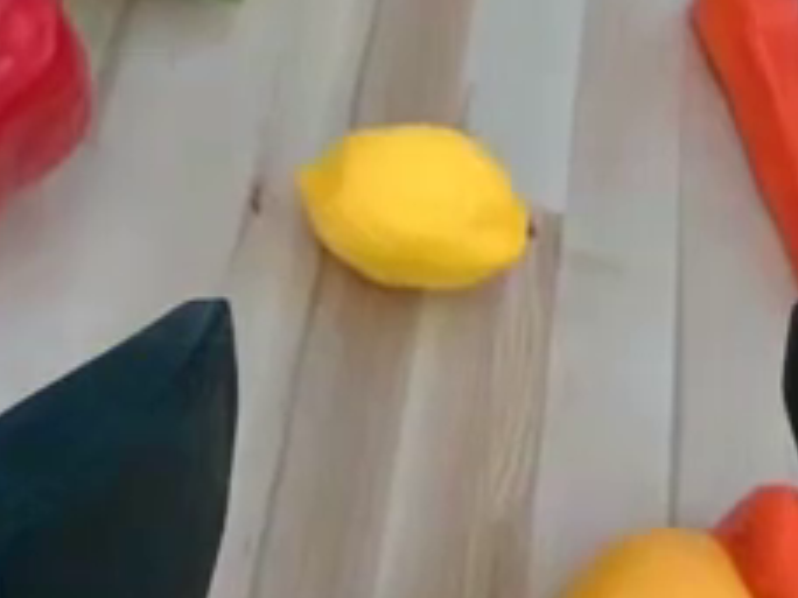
Determine the physical width of the lemon @ <418, 215>. Report lengths in millimetres. Just the number. Answer: 66
